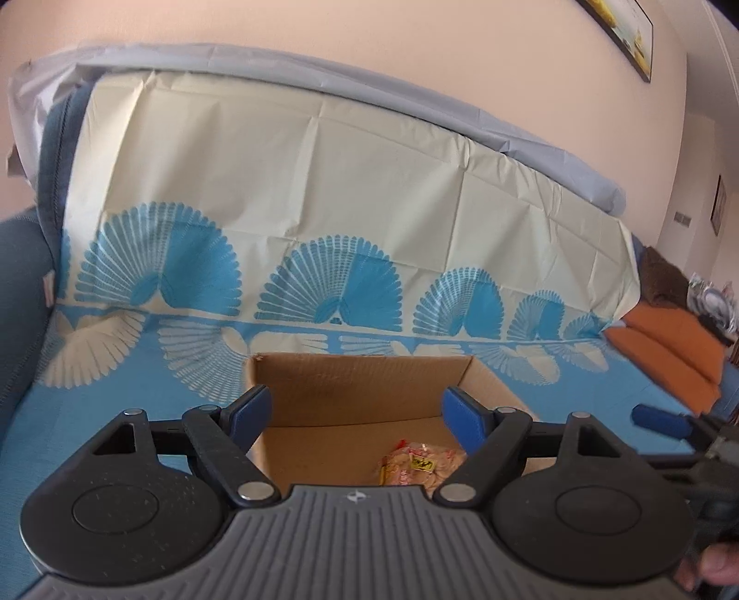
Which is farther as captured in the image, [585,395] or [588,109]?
[588,109]

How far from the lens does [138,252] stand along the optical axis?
1.342ft

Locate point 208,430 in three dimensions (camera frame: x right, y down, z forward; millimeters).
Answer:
(-40, 33, 82)

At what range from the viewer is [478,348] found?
717mm

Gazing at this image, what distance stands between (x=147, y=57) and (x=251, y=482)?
2.070ft

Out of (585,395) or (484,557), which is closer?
(484,557)

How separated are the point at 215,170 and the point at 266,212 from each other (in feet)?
0.348

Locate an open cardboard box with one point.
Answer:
[351, 388]

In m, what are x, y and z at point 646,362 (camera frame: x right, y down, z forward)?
(0.950, 0.180, 0.826)

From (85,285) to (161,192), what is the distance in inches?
6.91

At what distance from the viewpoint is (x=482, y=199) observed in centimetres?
68.0

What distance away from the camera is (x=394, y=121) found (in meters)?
0.570

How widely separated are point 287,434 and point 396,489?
32.8cm

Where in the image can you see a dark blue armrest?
[23, 300]

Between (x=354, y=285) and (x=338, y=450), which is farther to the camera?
(x=354, y=285)

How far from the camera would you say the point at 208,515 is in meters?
0.050

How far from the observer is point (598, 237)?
906mm

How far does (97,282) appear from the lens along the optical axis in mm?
380

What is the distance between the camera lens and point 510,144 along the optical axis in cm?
69.6
